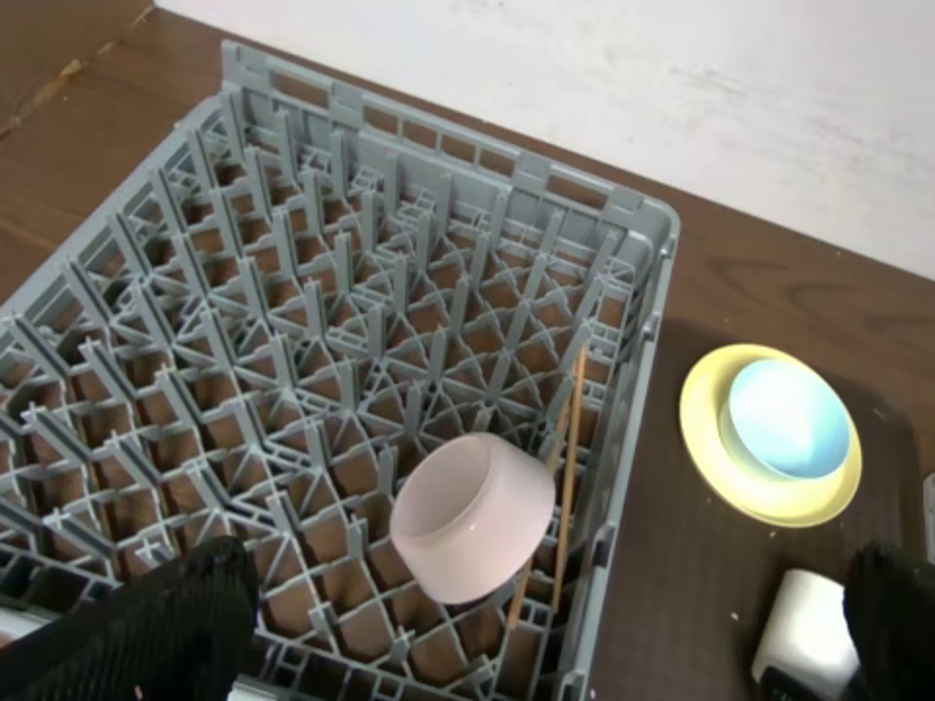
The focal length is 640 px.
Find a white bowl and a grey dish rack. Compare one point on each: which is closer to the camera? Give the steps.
White bowl: at (472, 513), depth ≈ 39.4 cm
Grey dish rack: at (326, 300), depth ≈ 57.8 cm
Comparison: 39.4 < 57.8
Closer to the camera: white bowl
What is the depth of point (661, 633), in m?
0.50
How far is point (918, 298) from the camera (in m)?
0.76
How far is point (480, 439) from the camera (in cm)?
44.2
